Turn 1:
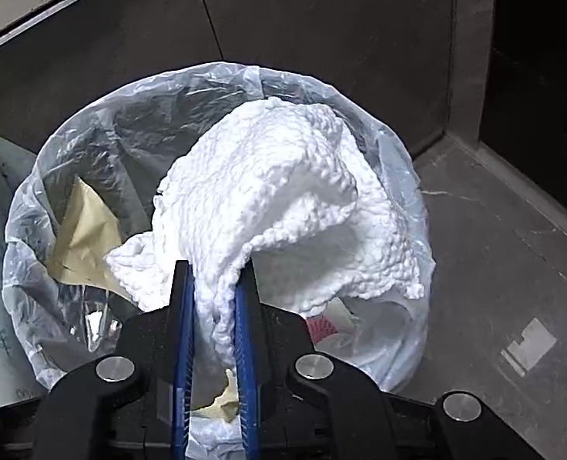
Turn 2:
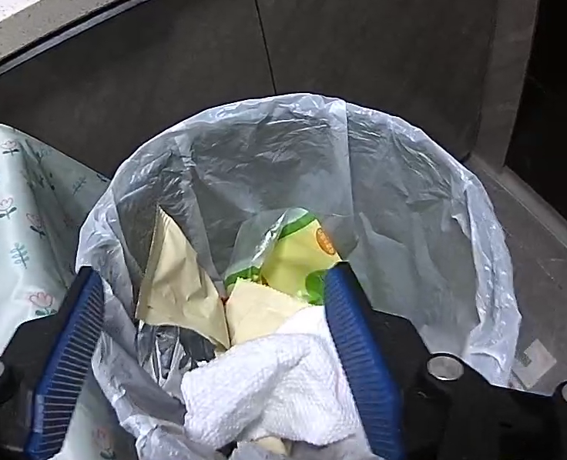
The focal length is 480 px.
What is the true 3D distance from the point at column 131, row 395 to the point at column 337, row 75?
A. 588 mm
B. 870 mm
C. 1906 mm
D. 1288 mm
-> A.
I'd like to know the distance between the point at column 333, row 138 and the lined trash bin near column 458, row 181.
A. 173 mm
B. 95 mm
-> B.
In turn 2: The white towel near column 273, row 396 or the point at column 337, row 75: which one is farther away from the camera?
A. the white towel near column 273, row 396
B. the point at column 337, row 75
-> B.
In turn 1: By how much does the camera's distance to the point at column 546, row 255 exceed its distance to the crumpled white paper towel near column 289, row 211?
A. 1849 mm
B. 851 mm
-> B.
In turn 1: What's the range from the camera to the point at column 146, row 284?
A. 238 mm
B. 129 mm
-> B.
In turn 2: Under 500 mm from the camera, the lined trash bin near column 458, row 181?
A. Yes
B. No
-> A.
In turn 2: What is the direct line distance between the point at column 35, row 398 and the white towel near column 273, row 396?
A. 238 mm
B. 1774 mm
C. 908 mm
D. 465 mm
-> A.
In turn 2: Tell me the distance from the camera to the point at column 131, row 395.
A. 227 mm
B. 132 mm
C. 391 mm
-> A.
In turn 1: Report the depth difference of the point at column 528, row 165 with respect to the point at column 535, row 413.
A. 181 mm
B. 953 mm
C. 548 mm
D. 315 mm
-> A.
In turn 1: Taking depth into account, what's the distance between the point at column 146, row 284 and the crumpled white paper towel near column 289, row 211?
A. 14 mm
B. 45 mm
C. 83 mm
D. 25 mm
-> B.
